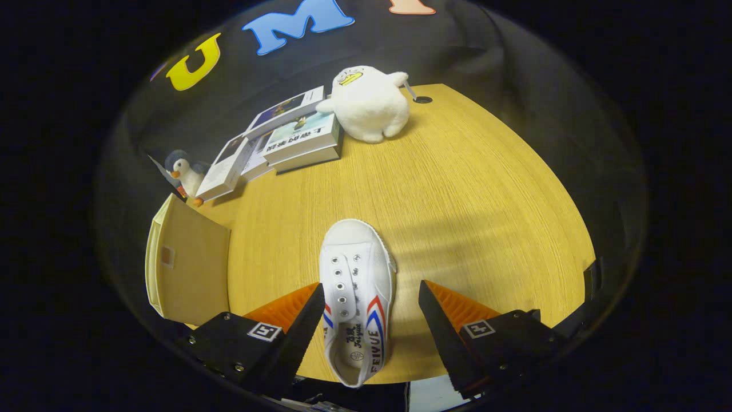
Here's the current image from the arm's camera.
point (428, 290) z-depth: 13 centimeters
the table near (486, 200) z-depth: 25 centimeters
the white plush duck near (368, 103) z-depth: 29 centimeters
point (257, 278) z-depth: 27 centimeters
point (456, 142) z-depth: 32 centimeters
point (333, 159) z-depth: 37 centimeters
